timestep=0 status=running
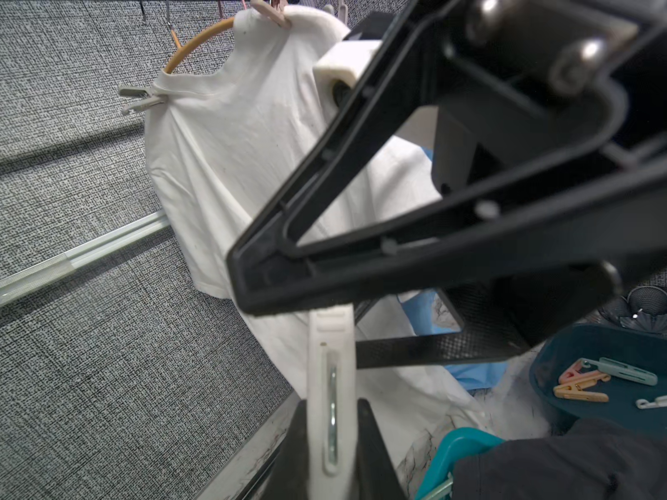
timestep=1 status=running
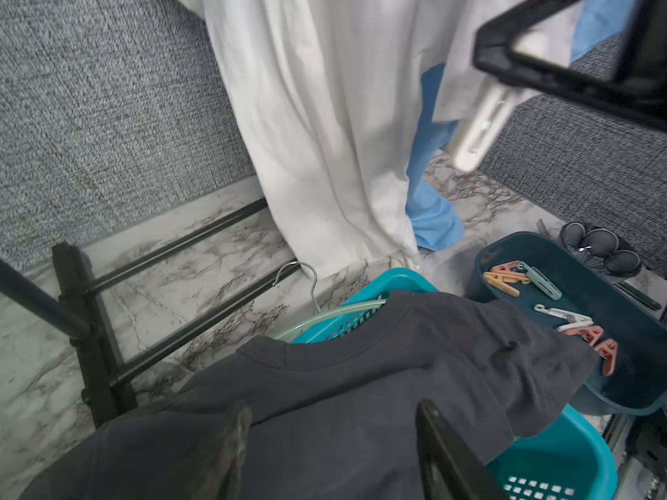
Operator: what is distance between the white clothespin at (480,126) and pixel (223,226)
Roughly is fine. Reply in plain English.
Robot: Approximately 47 cm.
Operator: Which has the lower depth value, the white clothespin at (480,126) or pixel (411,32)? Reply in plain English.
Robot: The white clothespin at (480,126).
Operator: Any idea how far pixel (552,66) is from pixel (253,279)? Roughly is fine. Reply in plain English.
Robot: About 42 cm, straight-line.
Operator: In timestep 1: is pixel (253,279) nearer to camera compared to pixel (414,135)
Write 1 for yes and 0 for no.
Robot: 0
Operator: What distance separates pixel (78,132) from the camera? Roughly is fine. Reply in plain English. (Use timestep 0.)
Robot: I'd estimate 46 cm.
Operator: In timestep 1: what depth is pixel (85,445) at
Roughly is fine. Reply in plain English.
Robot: I'd estimate 19 cm.
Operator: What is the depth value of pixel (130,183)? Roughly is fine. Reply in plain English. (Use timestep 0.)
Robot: 51 cm from the camera.
